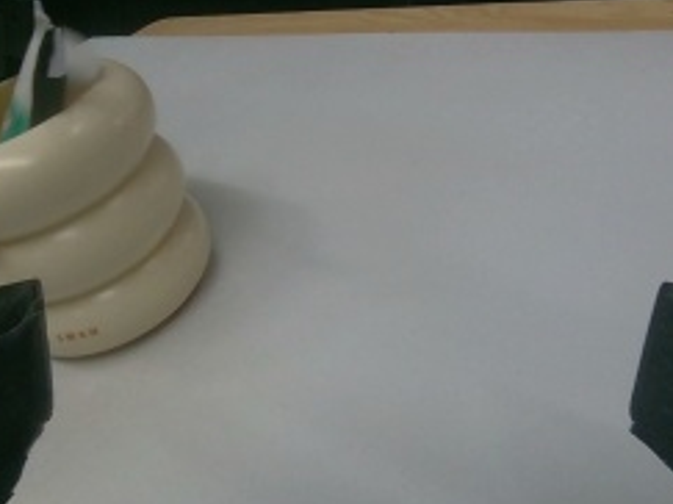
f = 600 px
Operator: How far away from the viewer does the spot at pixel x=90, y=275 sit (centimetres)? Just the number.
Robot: 21.8
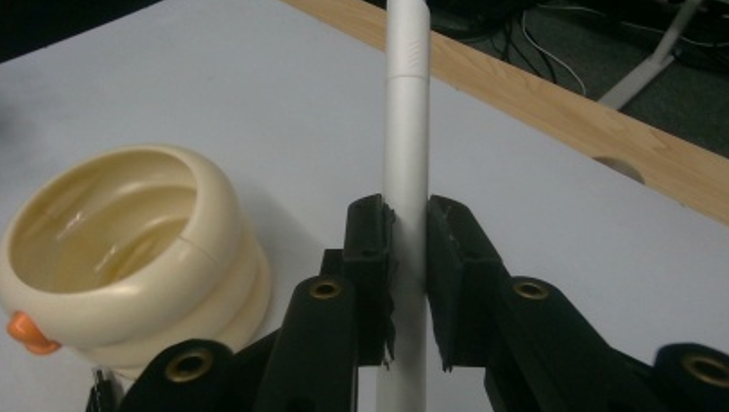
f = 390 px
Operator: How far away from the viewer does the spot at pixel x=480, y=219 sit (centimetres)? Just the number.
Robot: 27.7
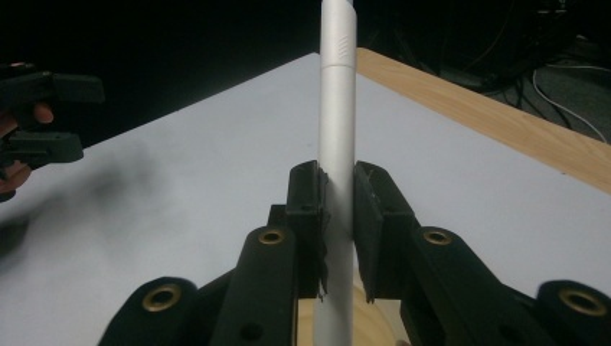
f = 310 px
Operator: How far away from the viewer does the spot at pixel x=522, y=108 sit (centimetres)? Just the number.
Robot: 134.9
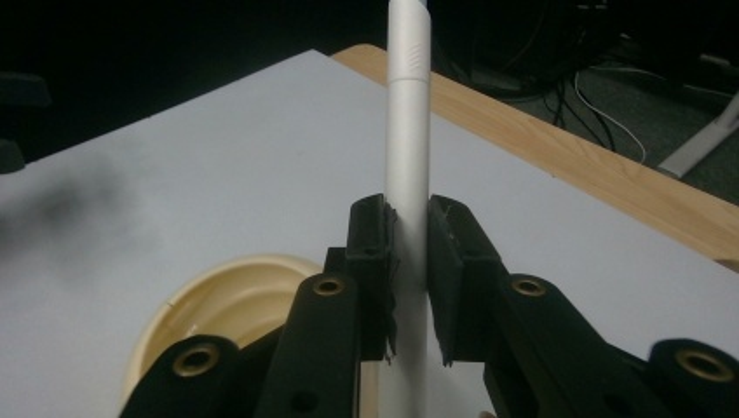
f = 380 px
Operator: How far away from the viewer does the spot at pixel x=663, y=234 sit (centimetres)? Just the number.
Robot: 31.6
